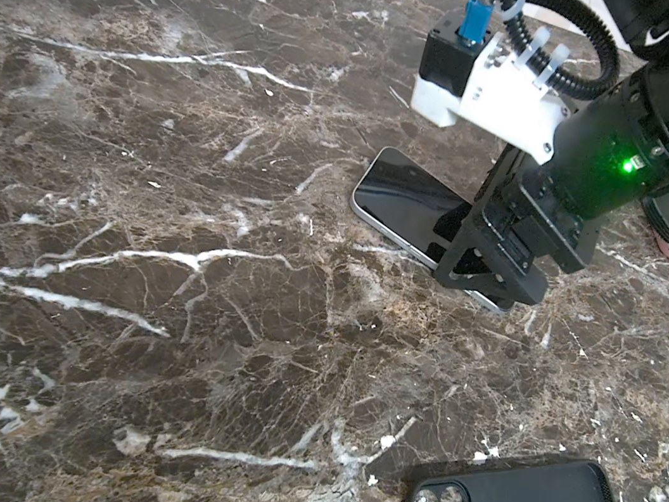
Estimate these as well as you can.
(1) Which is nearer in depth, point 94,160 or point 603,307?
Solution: Point 94,160.
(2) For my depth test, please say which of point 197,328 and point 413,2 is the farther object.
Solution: Point 413,2.
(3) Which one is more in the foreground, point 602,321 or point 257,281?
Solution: Point 257,281.
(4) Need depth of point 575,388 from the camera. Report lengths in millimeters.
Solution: 297 mm.
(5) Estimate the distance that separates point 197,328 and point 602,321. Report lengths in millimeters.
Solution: 316 mm.
